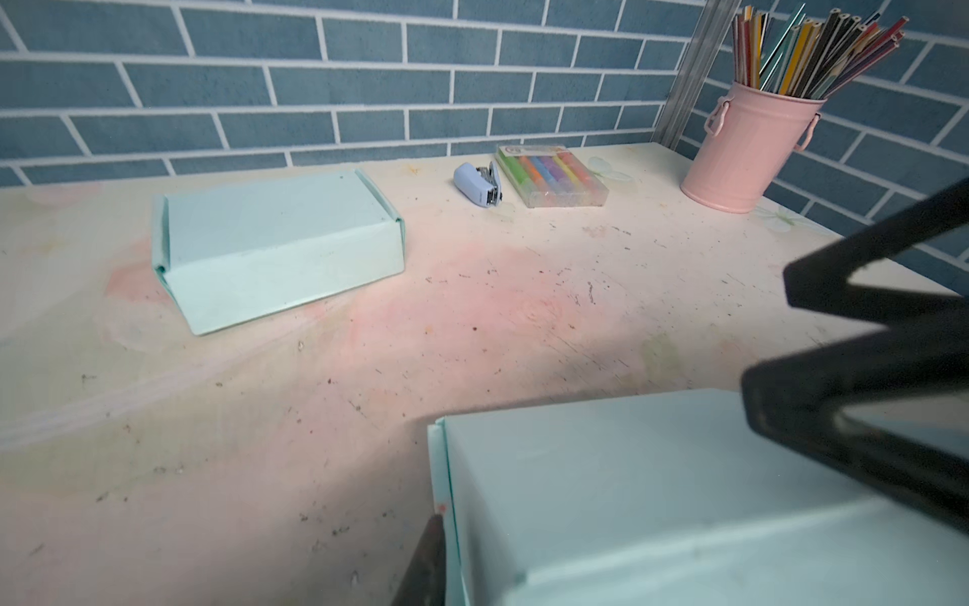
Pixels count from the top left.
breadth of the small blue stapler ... 5.1 centimeters
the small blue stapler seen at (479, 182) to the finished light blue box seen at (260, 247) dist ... 23.2 centimeters
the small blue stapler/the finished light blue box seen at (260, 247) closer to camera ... the finished light blue box
